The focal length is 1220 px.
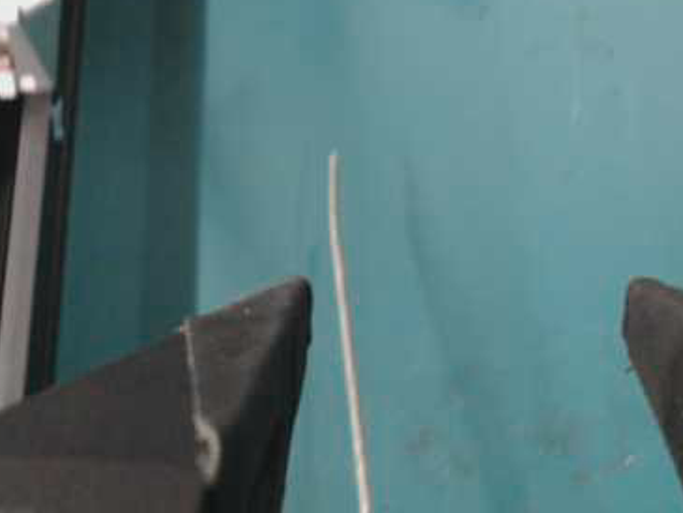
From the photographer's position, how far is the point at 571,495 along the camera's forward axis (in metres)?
0.27

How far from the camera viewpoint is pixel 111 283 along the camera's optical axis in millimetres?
296

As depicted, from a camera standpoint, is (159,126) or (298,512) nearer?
(298,512)

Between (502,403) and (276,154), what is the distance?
0.09 meters

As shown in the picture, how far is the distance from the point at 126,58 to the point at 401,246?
92mm

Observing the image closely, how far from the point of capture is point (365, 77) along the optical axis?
0.32 meters

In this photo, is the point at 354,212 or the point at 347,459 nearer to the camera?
the point at 347,459

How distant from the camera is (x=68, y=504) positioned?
77mm

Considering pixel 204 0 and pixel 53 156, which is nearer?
pixel 53 156

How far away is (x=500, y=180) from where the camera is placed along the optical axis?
0.991ft

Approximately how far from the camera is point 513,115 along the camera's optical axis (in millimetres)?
310

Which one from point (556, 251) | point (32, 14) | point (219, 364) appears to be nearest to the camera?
point (219, 364)

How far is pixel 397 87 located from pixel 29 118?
96 mm

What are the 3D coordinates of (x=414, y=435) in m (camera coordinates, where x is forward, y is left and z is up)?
(0.276, -0.017, -0.041)

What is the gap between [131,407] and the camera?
0.311 ft

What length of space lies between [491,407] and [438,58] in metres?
0.10

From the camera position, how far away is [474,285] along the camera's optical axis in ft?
0.95

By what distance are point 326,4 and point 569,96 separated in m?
0.07

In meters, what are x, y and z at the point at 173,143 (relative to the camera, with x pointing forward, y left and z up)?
(0.312, 0.043, 0.029)

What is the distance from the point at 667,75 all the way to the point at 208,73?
119mm

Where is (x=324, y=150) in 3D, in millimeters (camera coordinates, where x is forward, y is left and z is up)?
(309, 4, 27)

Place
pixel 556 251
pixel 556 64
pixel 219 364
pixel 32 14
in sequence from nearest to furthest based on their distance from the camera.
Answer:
pixel 219 364 < pixel 32 14 < pixel 556 251 < pixel 556 64

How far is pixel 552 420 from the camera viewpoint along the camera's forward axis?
27.5 cm
